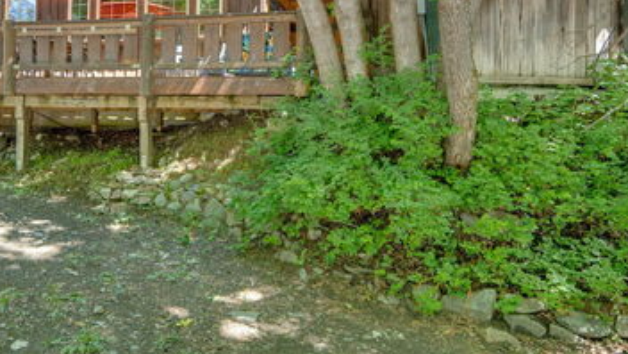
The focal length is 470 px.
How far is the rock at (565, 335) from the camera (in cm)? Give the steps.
Opposite edges: (548, 326), (582, 341)
Real size ≈ 30.4 cm
Apparent size = √((582 − 548)² + (341 − 326)²) = 37 px
Distance = focal length × real size / apparent size = 470 × 30.4 / 37 = 386.2 cm
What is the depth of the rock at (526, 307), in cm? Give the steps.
Opposite edges: (514, 309), (544, 308)
Real size ≈ 25.7 cm
Apparent size = √((544 − 514)² + (309 − 308)²) = 30 px
Distance = focal length × real size / apparent size = 470 × 25.7 / 30 = 402.6 cm
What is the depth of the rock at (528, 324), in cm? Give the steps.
Opposite edges: (504, 319), (547, 330)
Real size ≈ 37.0 cm
Apparent size = √((547 − 504)² + (330 − 319)²) = 44 px
Distance = focal length × real size / apparent size = 470 × 37.0 / 44 = 395.2 cm
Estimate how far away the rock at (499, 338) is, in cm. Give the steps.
Opposite edges: (483, 335), (519, 341)
Real size ≈ 30.2 cm
Apparent size = √((519 − 483)² + (341 − 335)²) = 36 px
Distance = focal length × real size / apparent size = 470 × 30.2 / 36 = 394.3 cm
